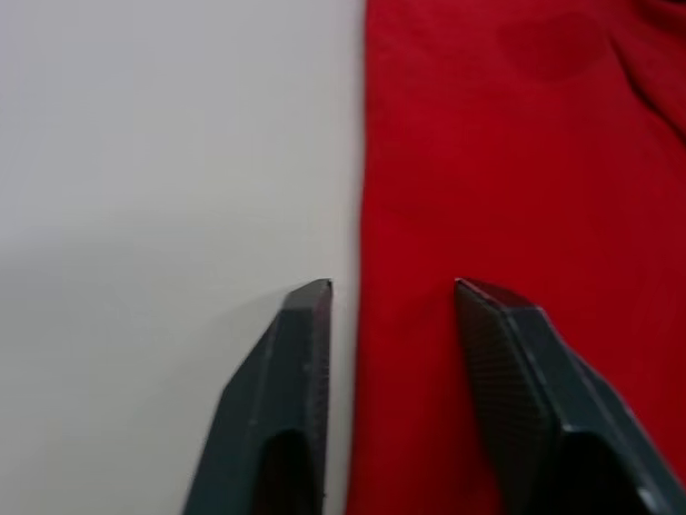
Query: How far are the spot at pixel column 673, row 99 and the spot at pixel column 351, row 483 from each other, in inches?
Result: 5.9
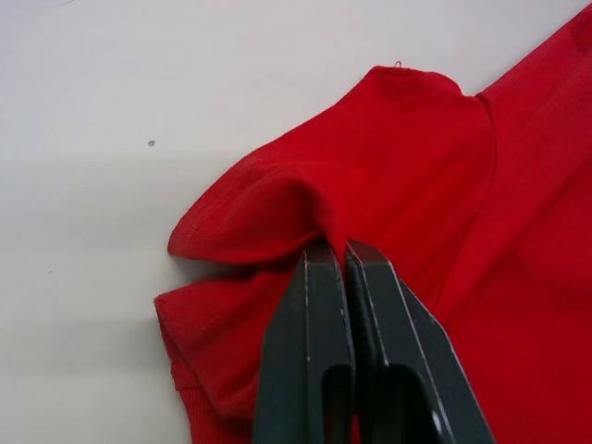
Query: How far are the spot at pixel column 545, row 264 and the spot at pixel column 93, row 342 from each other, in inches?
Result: 5.8
